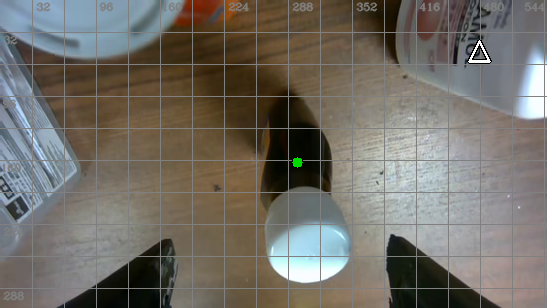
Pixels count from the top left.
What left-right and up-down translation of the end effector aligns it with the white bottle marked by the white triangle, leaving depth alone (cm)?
right: 7.6, up: 6.3
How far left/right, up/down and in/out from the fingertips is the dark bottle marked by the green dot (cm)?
right: 1.1, up: 1.9, forward: 3.2
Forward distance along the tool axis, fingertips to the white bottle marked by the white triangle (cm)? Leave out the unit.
3.6
